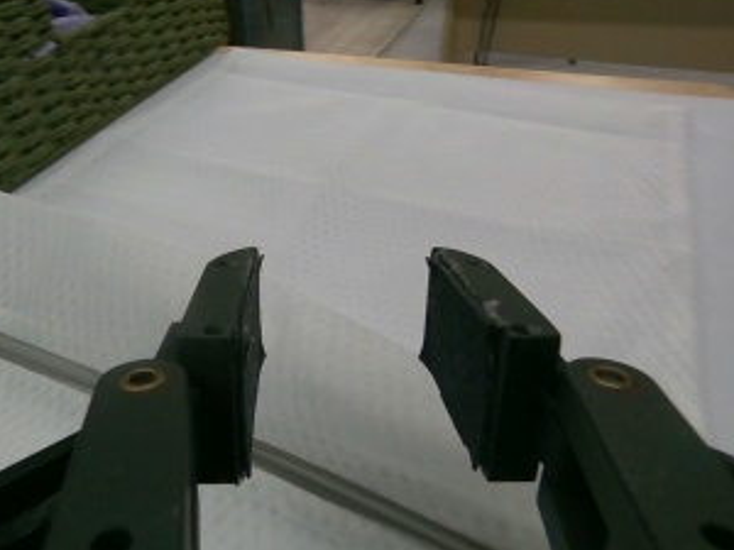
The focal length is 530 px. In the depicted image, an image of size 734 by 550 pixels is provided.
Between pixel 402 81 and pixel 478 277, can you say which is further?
pixel 402 81

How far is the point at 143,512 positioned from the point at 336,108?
40.1 centimetres

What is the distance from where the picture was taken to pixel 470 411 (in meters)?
0.086

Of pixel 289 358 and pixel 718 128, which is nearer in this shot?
pixel 289 358

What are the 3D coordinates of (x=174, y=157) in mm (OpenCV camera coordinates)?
(-135, -83, 362)

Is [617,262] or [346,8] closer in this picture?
[617,262]

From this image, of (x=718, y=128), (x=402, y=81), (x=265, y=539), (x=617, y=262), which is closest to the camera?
(x=265, y=539)

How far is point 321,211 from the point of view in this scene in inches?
12.19

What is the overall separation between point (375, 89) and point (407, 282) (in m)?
0.241

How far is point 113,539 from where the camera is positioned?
4.7cm

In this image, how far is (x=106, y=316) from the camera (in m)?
0.212

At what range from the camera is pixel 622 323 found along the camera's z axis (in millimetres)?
246

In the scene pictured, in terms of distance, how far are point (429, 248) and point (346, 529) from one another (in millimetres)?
153

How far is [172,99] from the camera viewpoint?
1.458ft

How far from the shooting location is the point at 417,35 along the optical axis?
243.0 cm

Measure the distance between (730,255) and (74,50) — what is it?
0.424 meters

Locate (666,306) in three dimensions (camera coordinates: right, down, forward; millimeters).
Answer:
(136, 14, 256)

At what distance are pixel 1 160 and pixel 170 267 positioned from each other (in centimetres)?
19.9

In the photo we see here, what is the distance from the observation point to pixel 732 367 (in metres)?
0.231

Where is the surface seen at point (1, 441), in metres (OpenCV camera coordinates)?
(-0.142, 0.065, 0.192)

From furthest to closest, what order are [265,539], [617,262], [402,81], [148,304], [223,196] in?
[402,81] > [223,196] > [617,262] > [148,304] > [265,539]

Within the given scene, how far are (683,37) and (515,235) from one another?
135.4cm

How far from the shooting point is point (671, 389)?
22.2 cm
